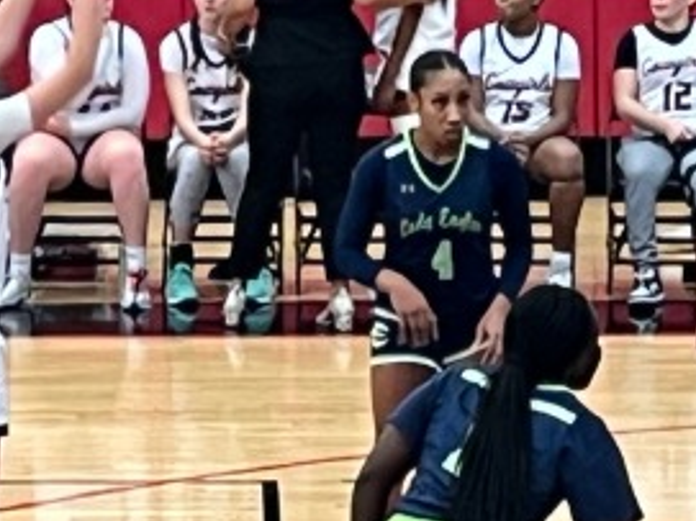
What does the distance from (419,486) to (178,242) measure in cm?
887

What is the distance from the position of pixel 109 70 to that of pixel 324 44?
140 cm

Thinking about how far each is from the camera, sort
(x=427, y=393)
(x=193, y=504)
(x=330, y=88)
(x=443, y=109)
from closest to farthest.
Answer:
(x=427, y=393) → (x=443, y=109) → (x=193, y=504) → (x=330, y=88)

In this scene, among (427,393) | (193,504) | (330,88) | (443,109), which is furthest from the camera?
(330,88)

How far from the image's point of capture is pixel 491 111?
1516 centimetres

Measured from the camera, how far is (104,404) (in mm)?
13029

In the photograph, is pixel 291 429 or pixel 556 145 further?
pixel 556 145

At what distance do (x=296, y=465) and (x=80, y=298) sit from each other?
3.97 m

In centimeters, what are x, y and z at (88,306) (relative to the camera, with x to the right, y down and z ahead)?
(-124, 22, 1544)

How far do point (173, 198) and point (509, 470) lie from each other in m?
9.04

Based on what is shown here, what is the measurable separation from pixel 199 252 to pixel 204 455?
15.9ft

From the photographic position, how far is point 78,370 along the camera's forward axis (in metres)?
13.8

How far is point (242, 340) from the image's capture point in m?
14.5

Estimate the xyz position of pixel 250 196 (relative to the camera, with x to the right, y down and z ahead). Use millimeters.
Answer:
(-429, -282, 14263)

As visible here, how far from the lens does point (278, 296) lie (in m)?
15.6

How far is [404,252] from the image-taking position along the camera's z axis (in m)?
9.08

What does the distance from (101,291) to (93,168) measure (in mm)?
1145

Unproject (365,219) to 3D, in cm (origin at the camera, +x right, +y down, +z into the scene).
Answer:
(5, -11, 902)

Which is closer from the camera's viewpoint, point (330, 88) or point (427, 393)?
point (427, 393)

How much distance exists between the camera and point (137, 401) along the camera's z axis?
1309 centimetres

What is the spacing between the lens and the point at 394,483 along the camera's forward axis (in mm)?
6600

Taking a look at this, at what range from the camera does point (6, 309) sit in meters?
15.2

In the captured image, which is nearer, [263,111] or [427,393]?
[427,393]
